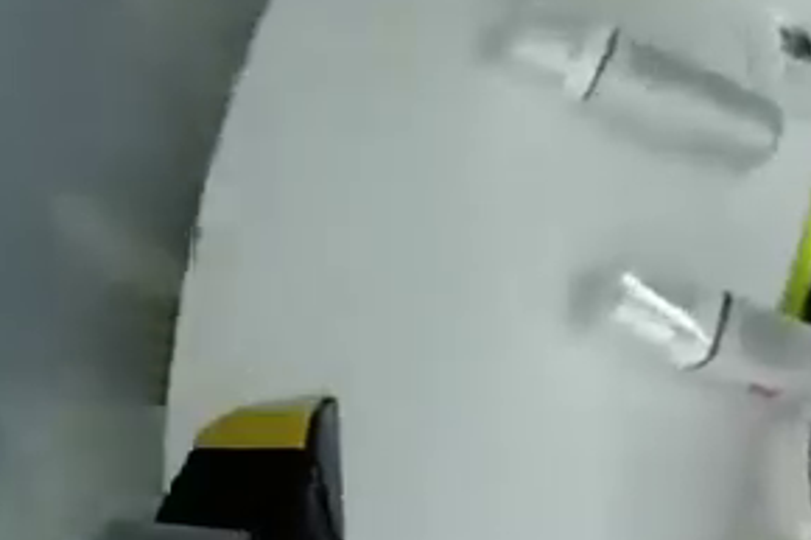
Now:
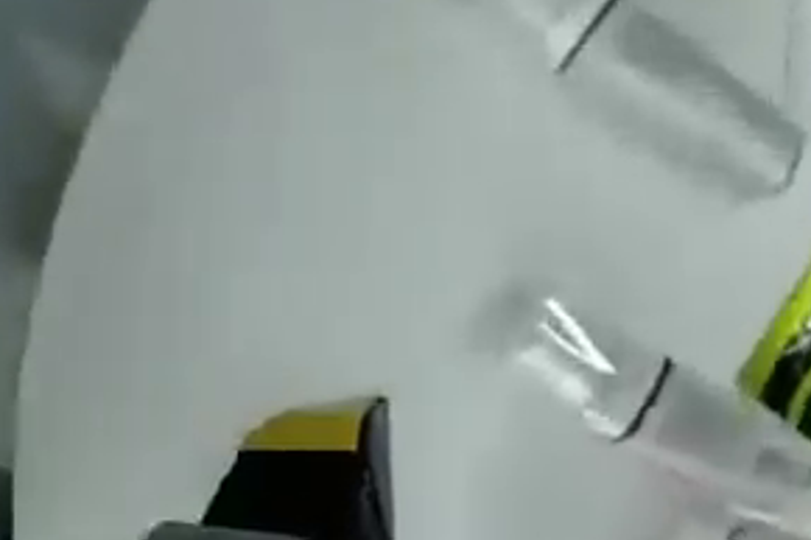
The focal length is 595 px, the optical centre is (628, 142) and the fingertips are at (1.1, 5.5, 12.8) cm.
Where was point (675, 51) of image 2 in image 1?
[669, 65]
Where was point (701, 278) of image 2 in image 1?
[728, 233]
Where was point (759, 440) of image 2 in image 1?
out of view
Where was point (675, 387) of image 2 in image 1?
[736, 316]
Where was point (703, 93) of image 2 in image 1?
[696, 96]
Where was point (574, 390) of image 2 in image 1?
[660, 333]
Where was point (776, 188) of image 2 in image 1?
[766, 157]
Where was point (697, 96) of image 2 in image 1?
[692, 99]
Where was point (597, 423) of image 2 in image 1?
[682, 355]
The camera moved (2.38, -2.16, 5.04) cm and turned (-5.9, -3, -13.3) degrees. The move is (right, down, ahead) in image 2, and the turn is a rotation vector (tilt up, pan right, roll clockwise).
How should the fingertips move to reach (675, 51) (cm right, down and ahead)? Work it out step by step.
Match in image 1: (669, 65)
Lens distortion: small
Corrected for the turn = (669, 65) rotated by (5.9, 3, 13.3) degrees = (725, 17)
Disparity in x = 725 - 675 = 50 px
Pixels from centre = 725 - 628 = 97 px
Depth = (focal length · move right - pixels from centre · move ahead) / disparity = (595 · 2.38 - 97 · 5.04) / 50 = (1416.1 - 488.88) / 50 = 927.22 / 50 = 18.5 cm
Right of the camera = (x - centre x) · depth / focal length = (675 - 628) · 18.5 / 595 = 1.5 cm
Down from the camera = (y - centre y) · depth / focal length = (51 - 142) · 18.5 / 595 = -2.8 cm
Offset = (right, down, depth) - fingertips = (1.5, -2.8, 18.5) - (1.1, 5.5, 12.8) = (0.4, -8.3, 5.7) cm
If I closed now, would that point be between the fingertips? no
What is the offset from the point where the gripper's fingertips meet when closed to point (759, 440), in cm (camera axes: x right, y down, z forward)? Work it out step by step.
Match in image 1: out of view, so can't triangulate
Estimated depth ≈ 16.2 cm
Right of the camera ≈ 4.0 cm
Down from the camera ≈ 9.1 cm
Offset = (right, down, depth) - fingertips = (4.0, 9.1, 16.2) - (1.1, 5.5, 12.8) = (2.9, 3.6, 3.4) cm
If I closed now, would that point be between the fingertips? no
